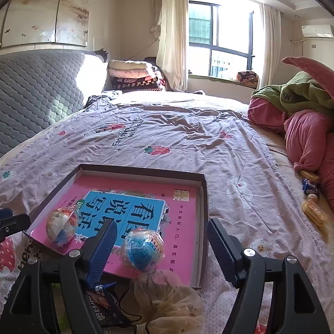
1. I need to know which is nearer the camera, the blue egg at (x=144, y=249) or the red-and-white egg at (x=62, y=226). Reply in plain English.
The nearer to the camera, of the blue egg at (x=144, y=249) and the red-and-white egg at (x=62, y=226), is the blue egg.
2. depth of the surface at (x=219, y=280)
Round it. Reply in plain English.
The scene depth at the surface at (x=219, y=280) is 16 centimeters.
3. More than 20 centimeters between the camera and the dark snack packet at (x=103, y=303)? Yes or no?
No.
